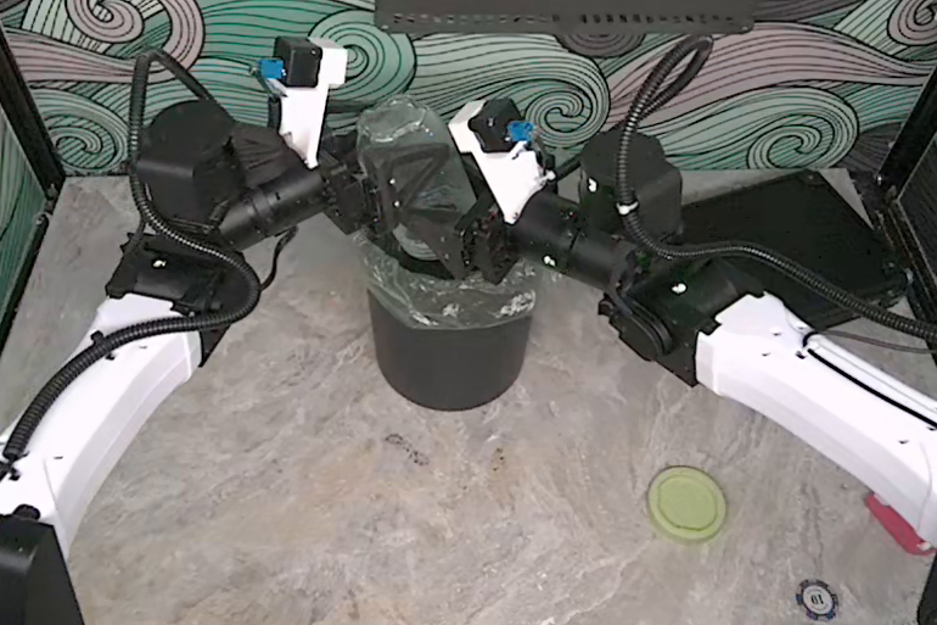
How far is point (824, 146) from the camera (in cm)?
125.0
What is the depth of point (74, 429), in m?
0.50
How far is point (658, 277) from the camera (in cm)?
64.1
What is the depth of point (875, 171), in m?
1.27
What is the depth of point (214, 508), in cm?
92.8
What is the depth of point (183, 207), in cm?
60.4
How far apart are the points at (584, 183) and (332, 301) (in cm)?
55.2
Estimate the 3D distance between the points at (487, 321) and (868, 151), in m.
0.74
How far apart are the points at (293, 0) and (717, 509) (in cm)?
74.8
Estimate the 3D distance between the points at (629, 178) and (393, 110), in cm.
23.6
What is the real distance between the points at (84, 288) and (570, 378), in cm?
61.3
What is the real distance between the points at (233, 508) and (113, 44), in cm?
59.8
